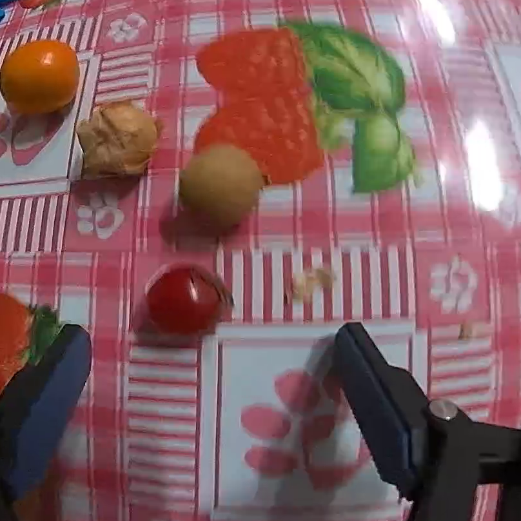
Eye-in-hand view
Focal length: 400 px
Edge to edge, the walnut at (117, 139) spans 27 mm.
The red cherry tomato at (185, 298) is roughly 22 mm across.
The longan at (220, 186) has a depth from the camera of 118 mm.
